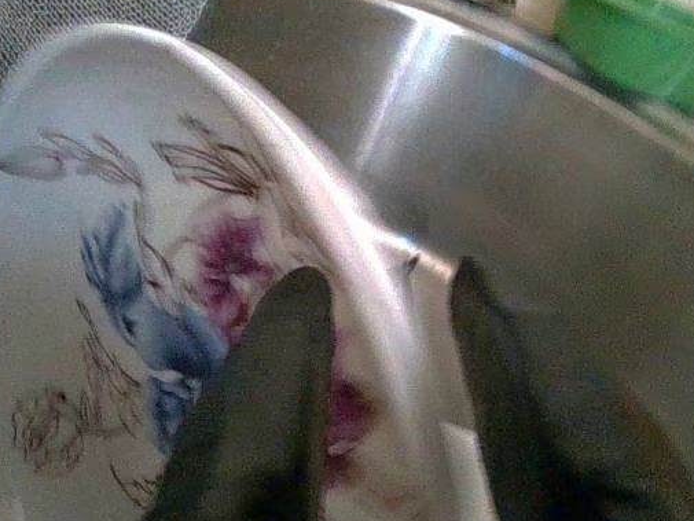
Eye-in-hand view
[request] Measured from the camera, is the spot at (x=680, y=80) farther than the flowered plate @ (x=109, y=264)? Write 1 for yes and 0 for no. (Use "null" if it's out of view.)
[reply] 1
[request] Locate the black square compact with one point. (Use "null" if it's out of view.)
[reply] null
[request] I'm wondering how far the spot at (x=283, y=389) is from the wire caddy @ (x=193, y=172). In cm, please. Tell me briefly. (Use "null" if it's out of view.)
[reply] null
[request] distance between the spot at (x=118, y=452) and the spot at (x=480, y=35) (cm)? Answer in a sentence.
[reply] In the real scene, the spot at (x=118, y=452) and the spot at (x=480, y=35) are separated by 30.2 cm, point to point.
